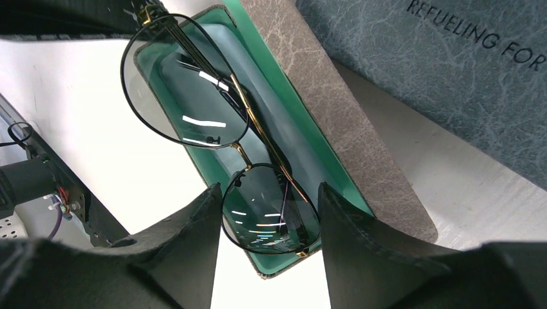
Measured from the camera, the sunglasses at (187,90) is 13.0 centimetres away.
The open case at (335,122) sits 11.5 centimetres from the camera.
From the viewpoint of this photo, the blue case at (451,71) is 9.7 centimetres away.
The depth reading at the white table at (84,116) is 33.8 centimetres.
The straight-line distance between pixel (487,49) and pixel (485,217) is 8.7 centimetres.
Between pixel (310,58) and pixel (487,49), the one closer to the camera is pixel (487,49).
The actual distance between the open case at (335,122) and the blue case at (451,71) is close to 4.4 centimetres.
